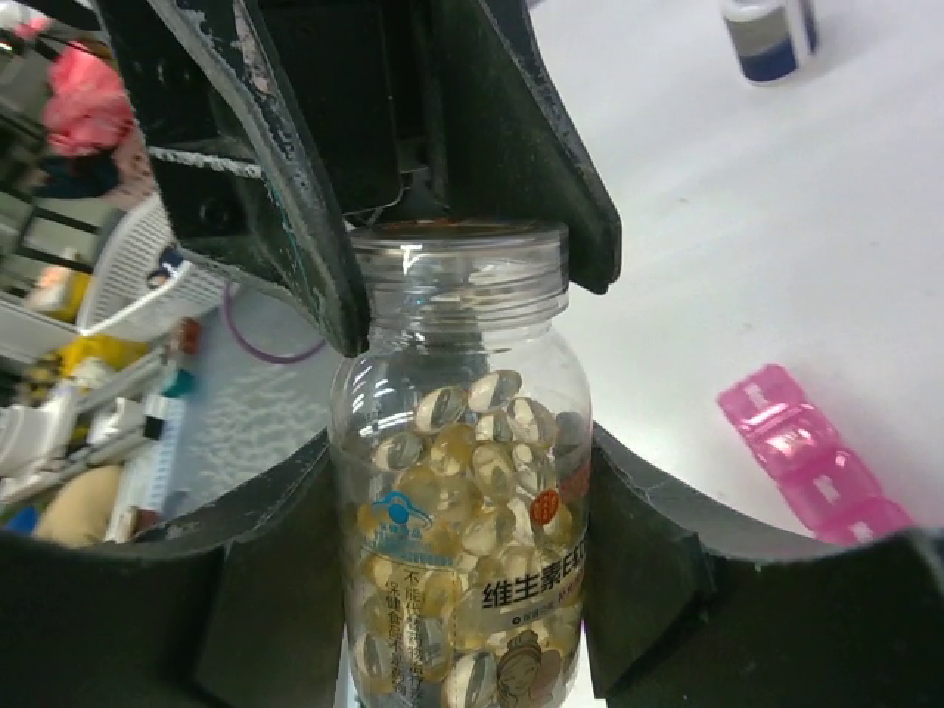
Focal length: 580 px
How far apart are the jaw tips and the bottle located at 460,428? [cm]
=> 6.0 centimeters
